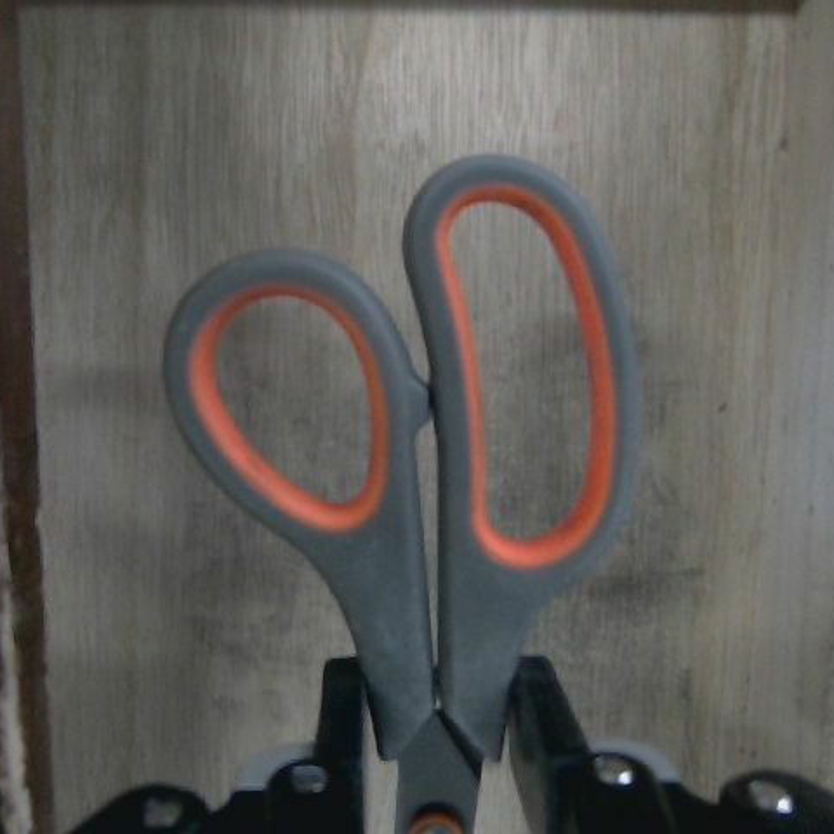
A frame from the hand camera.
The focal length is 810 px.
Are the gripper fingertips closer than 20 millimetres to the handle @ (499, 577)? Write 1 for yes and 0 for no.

0

